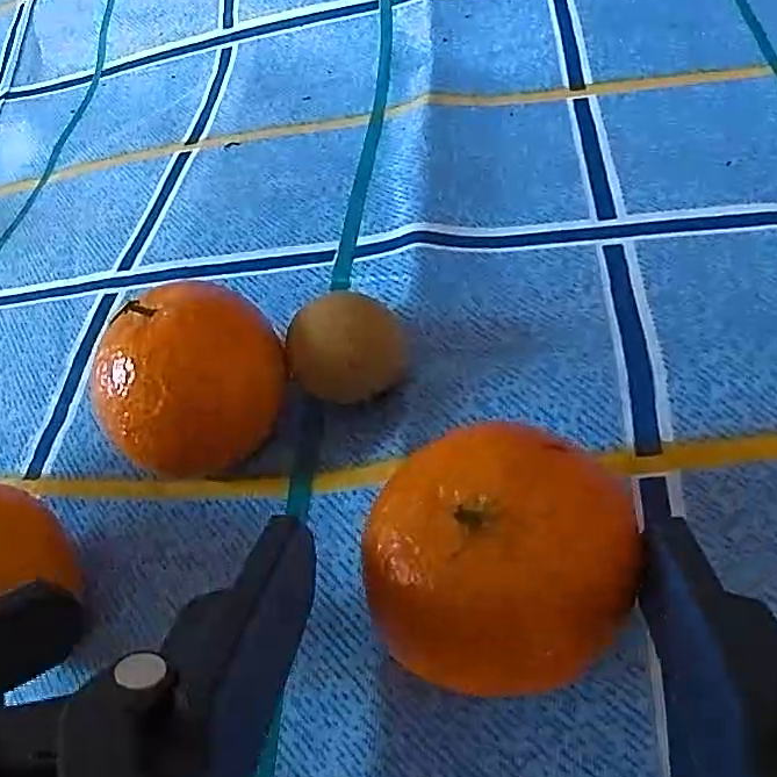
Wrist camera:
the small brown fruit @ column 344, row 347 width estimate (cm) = 3
